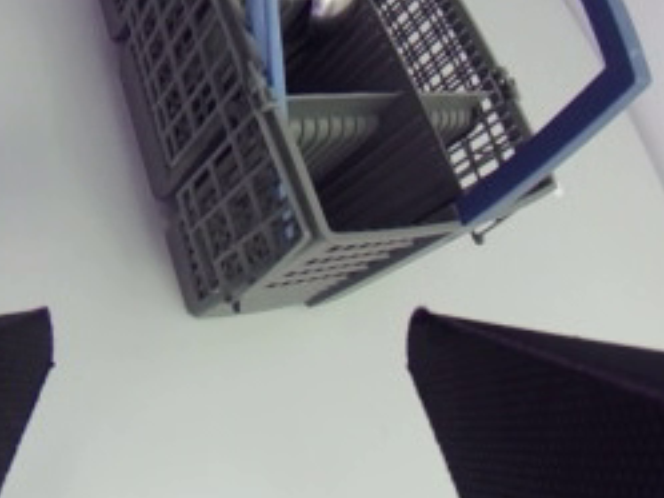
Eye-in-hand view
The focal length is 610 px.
The basket near (316, 121) lies at roughly 23.4cm from the camera.
The spot at (393, 241) lies at roughly 22.0cm from the camera.
The spot at (612, 158) lies at roughly 60.4cm from the camera.
The spot at (12, 416) lies at roughly 8.4cm from the camera.
